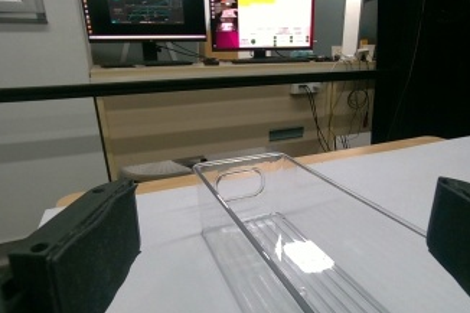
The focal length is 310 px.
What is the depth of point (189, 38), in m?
1.75
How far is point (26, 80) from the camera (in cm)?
116.8
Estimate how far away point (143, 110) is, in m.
1.41
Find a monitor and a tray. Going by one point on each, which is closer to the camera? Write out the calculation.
Monitor: at (257, 25), depth ≈ 182.7 cm
Tray: at (270, 202), depth ≈ 35.2 cm
Comparison: 35.2 < 182.7
Closer to the camera: tray
